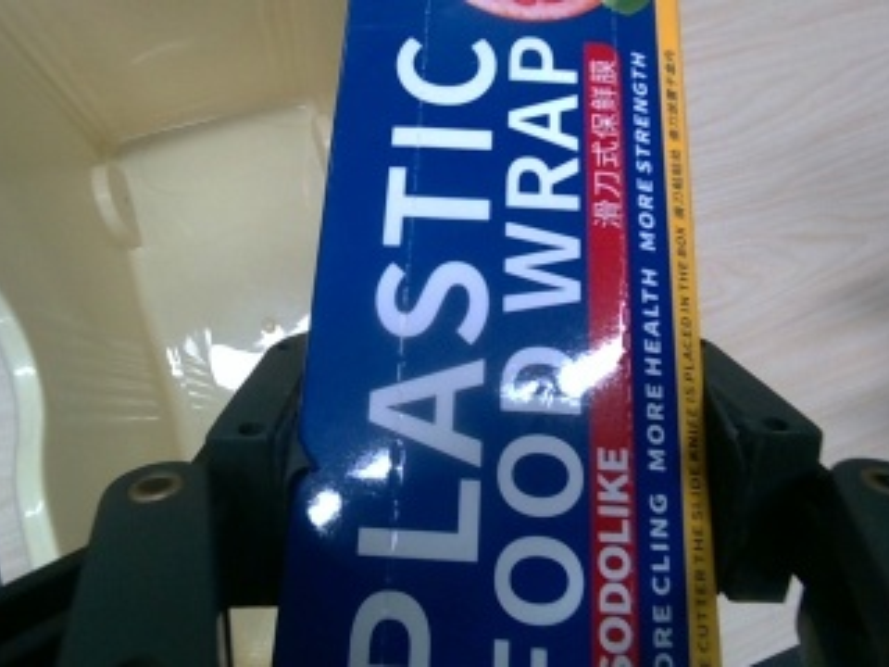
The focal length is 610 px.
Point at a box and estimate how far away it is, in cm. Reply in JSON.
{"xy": [498, 534], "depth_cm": 7.6}
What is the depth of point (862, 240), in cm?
44.3
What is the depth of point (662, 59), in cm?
9.6
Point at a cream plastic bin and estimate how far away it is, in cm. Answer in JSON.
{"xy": [81, 140], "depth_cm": 34.4}
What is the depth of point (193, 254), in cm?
37.3
